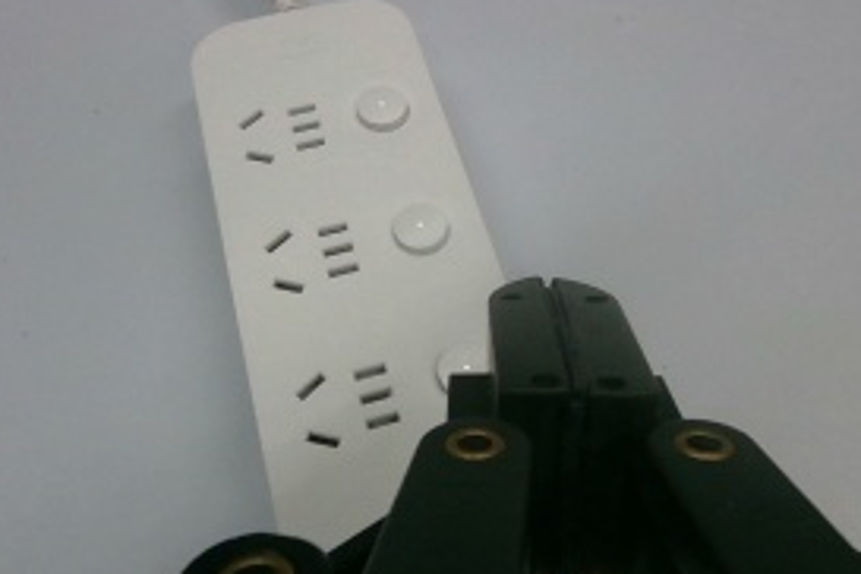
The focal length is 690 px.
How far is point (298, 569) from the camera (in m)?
0.063
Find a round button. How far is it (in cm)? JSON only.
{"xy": [383, 108], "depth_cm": 19.3}
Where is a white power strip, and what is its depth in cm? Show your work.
Pixel: (367, 275)
Edges: (236, 293), (490, 244)
Span in pixels = √((490 - 236)² + (293 - 244)²) = 259 px
Real span ≈ 6.6 cm
Distance from the camera = focal length × real span / span in pixels = 690 × 6.6 / 259 = 17.6 cm
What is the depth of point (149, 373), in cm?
19.3
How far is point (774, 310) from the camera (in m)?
0.210
